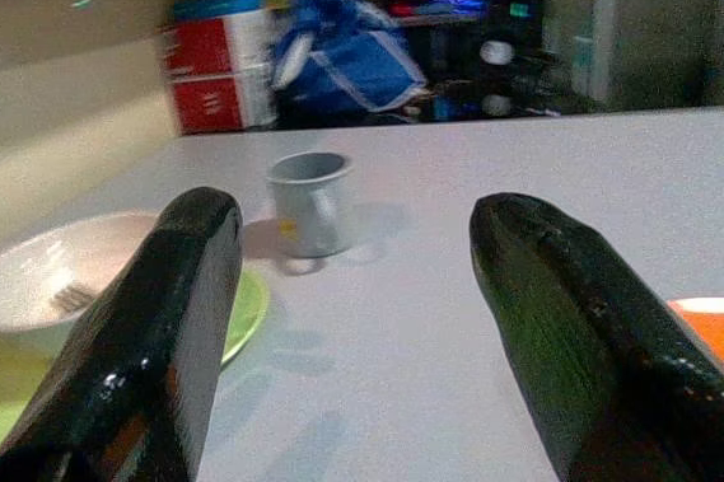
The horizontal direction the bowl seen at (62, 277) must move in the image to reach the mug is right.
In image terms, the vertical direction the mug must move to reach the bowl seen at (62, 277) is down.
